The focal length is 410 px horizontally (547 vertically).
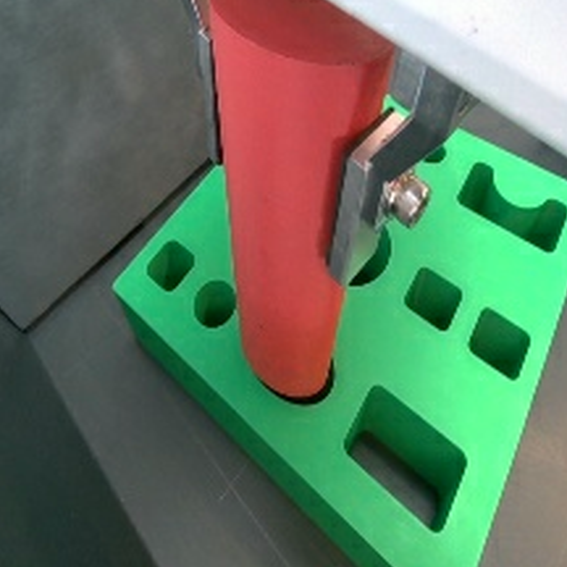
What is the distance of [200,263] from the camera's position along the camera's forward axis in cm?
26.6

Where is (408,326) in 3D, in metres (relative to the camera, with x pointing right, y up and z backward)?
(0.071, -0.019, -0.239)

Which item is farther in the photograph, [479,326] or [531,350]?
[479,326]

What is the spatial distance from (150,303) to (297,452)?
114mm

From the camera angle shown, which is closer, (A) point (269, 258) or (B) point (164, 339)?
(A) point (269, 258)

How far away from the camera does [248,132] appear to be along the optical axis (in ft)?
0.413

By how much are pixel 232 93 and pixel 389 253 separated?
0.172 m

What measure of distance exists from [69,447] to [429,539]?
0.666 feet

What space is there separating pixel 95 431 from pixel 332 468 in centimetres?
16.2

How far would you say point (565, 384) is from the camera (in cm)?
27.4

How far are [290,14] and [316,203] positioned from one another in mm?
44

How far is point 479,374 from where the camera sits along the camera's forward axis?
0.225 meters

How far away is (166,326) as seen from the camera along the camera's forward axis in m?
0.245

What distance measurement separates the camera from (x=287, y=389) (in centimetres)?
21.7

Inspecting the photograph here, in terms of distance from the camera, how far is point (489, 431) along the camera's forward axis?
21.1cm

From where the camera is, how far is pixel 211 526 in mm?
240

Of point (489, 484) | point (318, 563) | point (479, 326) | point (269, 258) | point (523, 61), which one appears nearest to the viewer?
point (523, 61)

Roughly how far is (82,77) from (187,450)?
0.768ft

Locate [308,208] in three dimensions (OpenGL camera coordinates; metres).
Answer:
(0.008, 0.019, -0.137)

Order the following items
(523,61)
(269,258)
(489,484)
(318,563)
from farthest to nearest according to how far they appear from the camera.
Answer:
1. (318,563)
2. (489,484)
3. (269,258)
4. (523,61)

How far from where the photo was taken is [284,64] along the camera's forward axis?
0.106 metres

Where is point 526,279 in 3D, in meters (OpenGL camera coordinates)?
(0.144, 0.002, -0.251)

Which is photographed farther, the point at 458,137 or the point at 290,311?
the point at 458,137
